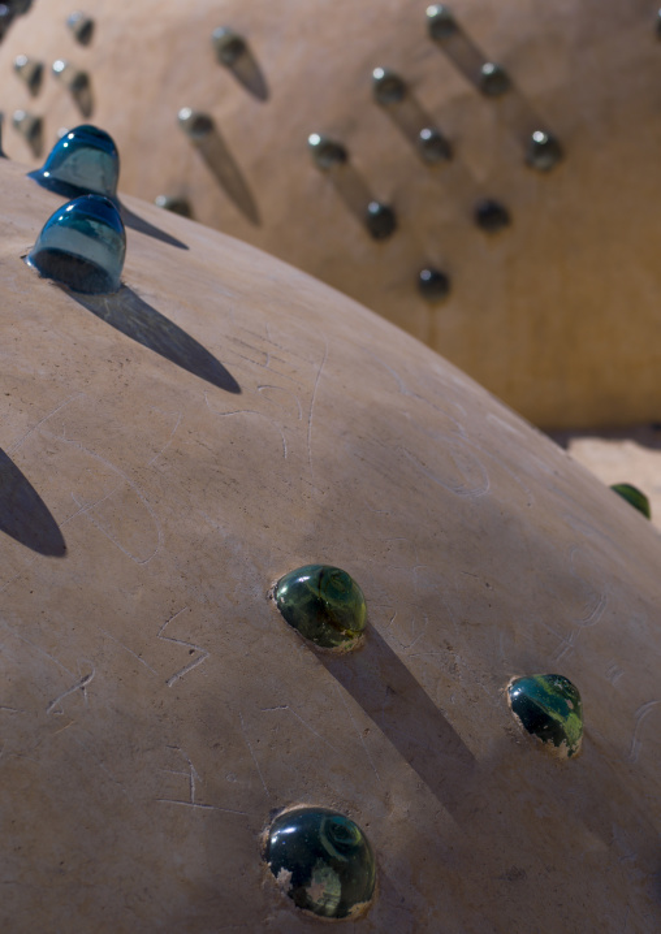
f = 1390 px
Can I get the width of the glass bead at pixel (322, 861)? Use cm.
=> 9.0
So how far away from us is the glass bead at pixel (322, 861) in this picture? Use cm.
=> 98.2
